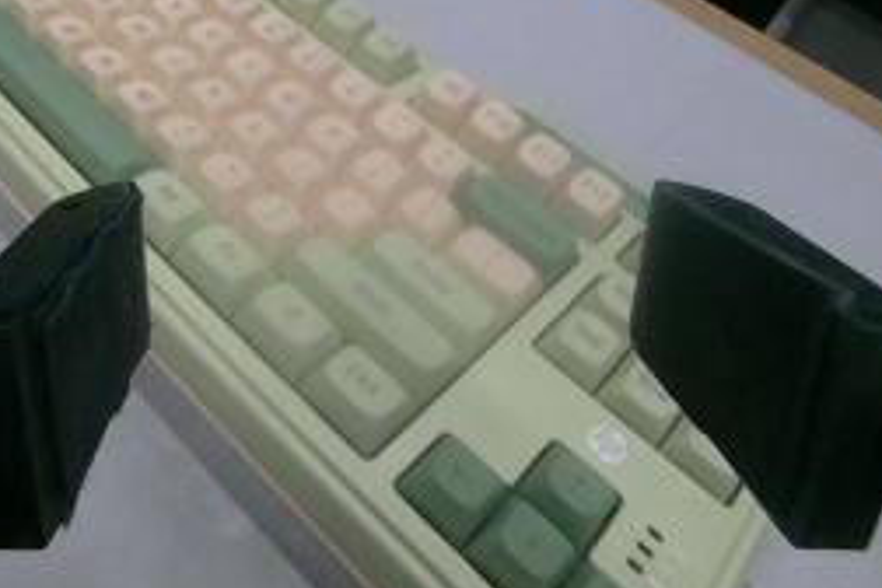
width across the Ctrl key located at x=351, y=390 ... 0.021 meters
